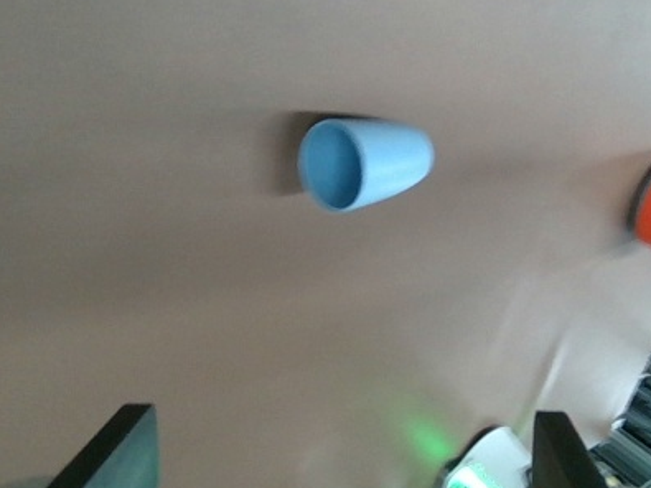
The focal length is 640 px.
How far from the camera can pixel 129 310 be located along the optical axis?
529mm

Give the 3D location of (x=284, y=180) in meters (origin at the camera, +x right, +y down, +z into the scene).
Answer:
(-0.035, -0.056, 0.564)

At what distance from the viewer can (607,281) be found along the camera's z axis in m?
1.122

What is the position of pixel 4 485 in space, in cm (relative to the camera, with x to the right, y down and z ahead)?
(-24.9, 18.7, 53.4)

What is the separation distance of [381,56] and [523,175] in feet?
1.039

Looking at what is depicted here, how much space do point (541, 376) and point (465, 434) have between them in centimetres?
19.9

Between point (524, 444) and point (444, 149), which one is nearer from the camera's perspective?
point (444, 149)

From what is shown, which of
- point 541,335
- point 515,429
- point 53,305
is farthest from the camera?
point 515,429

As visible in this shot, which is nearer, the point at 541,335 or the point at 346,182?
the point at 346,182

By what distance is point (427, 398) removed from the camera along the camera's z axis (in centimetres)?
89.7

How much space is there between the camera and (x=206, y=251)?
549 millimetres

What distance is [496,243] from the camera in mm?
826

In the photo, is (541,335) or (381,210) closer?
(381,210)

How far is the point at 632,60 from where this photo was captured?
0.831 meters

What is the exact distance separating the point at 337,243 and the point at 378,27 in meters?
0.213

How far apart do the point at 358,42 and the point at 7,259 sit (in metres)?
0.316

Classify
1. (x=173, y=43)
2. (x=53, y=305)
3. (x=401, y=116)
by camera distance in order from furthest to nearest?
(x=401, y=116)
(x=53, y=305)
(x=173, y=43)

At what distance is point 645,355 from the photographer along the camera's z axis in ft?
4.810

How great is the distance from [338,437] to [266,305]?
0.873ft

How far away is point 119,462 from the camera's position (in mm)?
139

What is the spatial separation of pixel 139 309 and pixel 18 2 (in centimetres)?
24.8

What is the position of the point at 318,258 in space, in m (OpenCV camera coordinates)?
(-0.005, 0.013, 0.635)

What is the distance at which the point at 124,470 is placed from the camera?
142 mm
